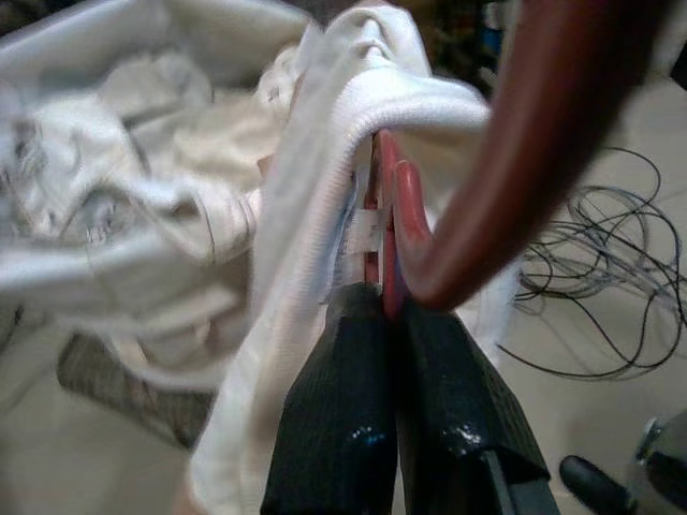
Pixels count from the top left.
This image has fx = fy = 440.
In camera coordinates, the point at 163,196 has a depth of 31.1 centimeters.
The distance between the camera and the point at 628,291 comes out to 100.2 centimeters.
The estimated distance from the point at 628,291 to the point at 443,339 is 113.5 centimeters.
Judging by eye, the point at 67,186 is 41.4 centimeters from the camera.
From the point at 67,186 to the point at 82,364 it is 29.5 centimeters.
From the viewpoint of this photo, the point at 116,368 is 57.5 centimeters away.
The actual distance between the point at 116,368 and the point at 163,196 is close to 36.9 centimeters.
